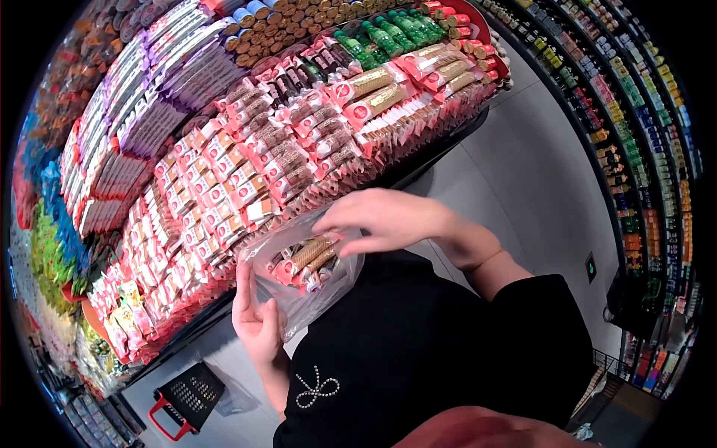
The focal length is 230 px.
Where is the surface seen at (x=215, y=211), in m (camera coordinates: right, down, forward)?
(-0.230, -0.029, 0.312)

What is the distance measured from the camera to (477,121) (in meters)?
0.665

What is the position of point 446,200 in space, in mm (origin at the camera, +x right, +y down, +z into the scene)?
(512, -178, 1282)

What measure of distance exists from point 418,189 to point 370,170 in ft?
3.362

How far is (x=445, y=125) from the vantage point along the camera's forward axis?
461 mm

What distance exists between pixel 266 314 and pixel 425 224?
0.668 ft

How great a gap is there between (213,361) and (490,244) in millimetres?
2039

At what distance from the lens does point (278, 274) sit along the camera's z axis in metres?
0.449

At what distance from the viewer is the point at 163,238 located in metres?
0.311

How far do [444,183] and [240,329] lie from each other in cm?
134.1

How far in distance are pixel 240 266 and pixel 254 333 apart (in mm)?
80

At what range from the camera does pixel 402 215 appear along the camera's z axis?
22.2 centimetres

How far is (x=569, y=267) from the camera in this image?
126.0 centimetres

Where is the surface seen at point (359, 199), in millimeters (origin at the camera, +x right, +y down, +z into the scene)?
(0, -31, 231)

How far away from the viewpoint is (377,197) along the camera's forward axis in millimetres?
227

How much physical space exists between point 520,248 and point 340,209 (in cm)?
161.6

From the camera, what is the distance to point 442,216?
0.234 metres

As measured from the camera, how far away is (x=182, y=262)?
324 millimetres
